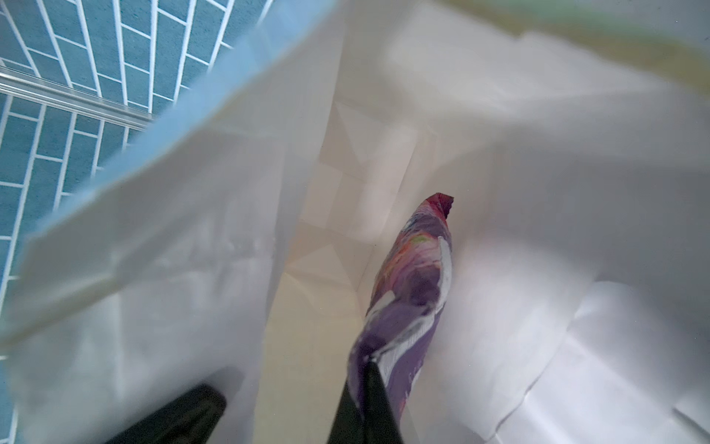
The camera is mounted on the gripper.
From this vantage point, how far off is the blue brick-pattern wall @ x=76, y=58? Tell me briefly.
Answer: 439 mm or so.
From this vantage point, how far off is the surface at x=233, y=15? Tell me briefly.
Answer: 376 mm or so.
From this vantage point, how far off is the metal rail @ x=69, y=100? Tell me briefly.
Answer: 505 mm or so.
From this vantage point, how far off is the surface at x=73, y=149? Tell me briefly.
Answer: 508 mm or so.
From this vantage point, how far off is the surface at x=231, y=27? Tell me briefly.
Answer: 393 mm or so.
